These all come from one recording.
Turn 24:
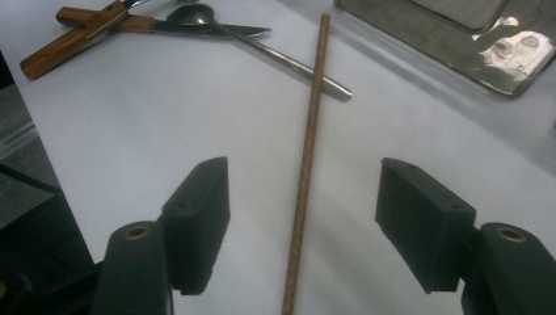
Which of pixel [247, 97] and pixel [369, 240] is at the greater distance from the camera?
pixel [247, 97]
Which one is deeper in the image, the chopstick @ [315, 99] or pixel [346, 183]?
the chopstick @ [315, 99]
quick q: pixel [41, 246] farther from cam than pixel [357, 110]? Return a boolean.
true
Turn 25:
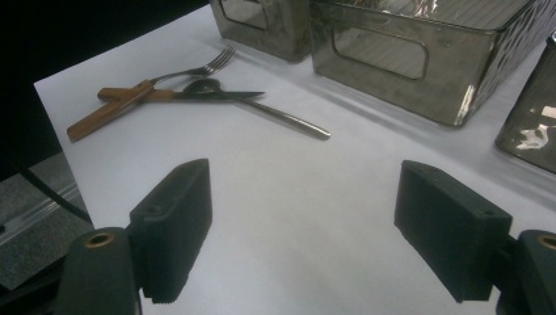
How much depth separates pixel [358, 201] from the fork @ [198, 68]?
roughly 151 millimetres
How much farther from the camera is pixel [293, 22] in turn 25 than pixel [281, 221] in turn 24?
128 millimetres
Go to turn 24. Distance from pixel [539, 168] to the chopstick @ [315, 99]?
roughly 129 millimetres
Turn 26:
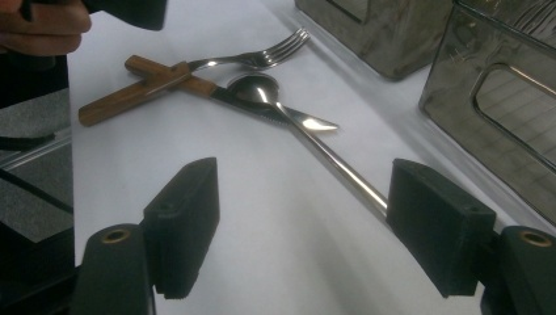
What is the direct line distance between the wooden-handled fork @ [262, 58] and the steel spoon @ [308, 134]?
roughly 96 millimetres
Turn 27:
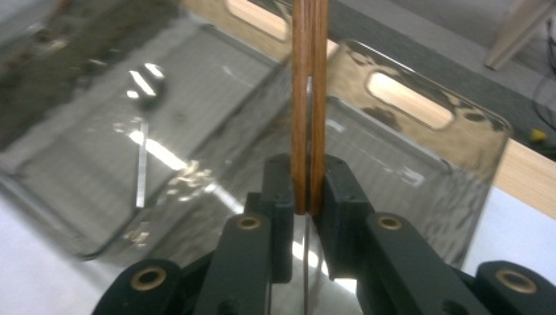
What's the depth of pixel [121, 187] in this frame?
roughly 251 millimetres
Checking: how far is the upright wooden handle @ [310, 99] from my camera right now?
roughly 84 millimetres
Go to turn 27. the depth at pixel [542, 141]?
roughly 1209 millimetres
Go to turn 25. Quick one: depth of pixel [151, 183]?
roughly 234 millimetres
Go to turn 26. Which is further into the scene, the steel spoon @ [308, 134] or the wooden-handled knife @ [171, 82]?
the wooden-handled knife
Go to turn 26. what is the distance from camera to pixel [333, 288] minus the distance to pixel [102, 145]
roughly -76 millimetres
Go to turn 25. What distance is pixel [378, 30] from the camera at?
roughly 207 millimetres
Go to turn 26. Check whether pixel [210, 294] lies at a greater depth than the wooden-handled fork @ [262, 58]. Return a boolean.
false
